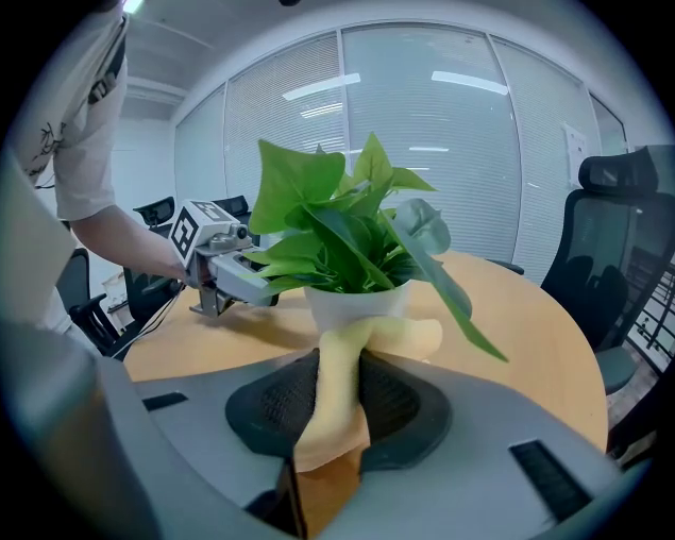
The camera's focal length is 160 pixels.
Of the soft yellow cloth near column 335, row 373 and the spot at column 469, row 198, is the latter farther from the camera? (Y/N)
Y
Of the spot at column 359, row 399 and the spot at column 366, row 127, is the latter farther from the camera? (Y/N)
Y
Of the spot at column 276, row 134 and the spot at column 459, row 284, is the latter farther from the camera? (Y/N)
N
